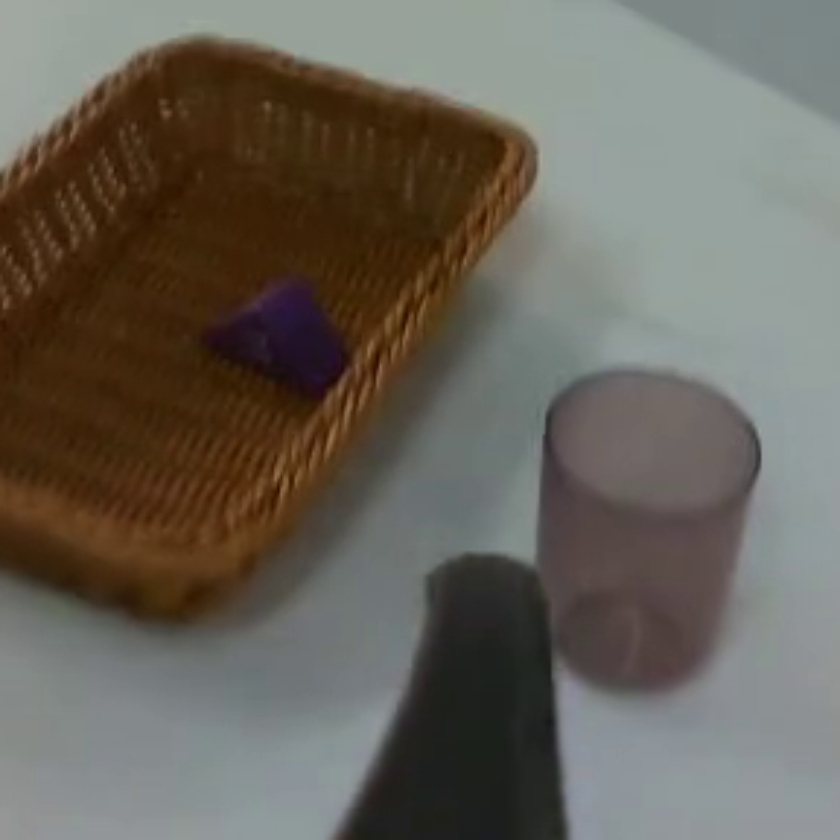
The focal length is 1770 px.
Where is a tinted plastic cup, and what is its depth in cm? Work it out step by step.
Position in the image: (651, 459)
Endpoints: (632, 686), (659, 372)
Size in the image = sqrt((659 - 632)^2 + (686 - 372)^2) = 315 px
True size ≈ 10.8 cm
Distance from the camera = focal length * true size / size in the image = 1770 * 10.8 / 315 = 60.7 cm
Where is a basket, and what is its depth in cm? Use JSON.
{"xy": [24, 395], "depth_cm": 71.9}
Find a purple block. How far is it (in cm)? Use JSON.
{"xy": [284, 336], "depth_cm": 71.7}
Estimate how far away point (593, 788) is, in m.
0.576
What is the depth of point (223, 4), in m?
0.994
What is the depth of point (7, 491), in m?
0.587
